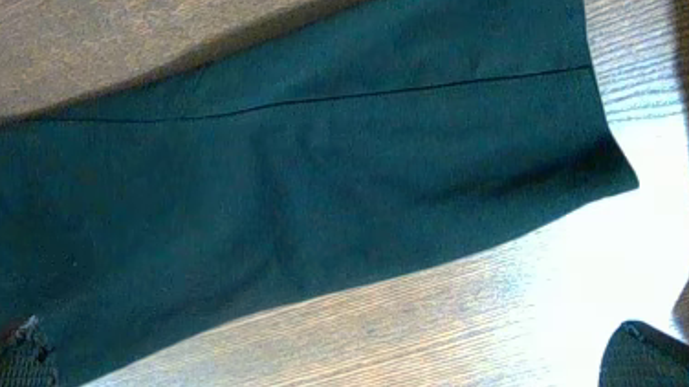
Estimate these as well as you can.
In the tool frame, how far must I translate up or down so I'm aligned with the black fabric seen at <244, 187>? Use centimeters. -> Down 8.2 centimeters.
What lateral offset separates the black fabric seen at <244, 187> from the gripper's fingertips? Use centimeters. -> Left 4.3 centimeters.
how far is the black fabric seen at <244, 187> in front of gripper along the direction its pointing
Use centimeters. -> Approx. 19.5 centimeters.
